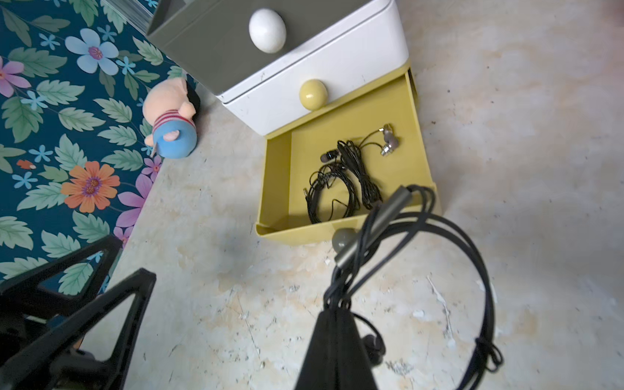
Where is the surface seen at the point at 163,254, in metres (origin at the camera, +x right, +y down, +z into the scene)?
(-0.267, 0.099, 0.476)

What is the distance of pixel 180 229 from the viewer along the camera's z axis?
475mm

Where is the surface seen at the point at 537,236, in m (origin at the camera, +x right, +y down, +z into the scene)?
(0.193, 0.033, 0.201)

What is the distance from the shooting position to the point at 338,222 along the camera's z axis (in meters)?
0.244

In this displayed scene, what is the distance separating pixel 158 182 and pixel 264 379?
18.62 inches

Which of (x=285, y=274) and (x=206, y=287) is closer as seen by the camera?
(x=285, y=274)

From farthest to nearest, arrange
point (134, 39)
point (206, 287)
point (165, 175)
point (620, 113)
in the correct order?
point (134, 39), point (165, 175), point (206, 287), point (620, 113)

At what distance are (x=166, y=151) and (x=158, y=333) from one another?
306 mm

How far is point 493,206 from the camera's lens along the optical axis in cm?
22.4

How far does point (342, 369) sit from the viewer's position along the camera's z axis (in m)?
0.068

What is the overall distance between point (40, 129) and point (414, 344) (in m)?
0.731

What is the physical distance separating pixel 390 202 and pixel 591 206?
0.219m

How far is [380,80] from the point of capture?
255mm

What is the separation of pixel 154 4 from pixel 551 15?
0.774 meters

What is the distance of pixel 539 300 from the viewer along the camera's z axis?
0.189 metres

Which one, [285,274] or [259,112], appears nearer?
[259,112]

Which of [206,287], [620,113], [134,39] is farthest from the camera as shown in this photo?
[134,39]

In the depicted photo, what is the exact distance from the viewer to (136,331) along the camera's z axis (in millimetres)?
197

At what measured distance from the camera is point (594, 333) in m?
0.168

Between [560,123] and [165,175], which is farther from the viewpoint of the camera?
[165,175]

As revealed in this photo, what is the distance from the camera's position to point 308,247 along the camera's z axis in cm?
31.8

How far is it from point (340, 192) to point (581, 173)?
0.750 ft

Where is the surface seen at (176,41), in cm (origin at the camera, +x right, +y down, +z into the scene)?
(-11.5, -12.3, 21.5)
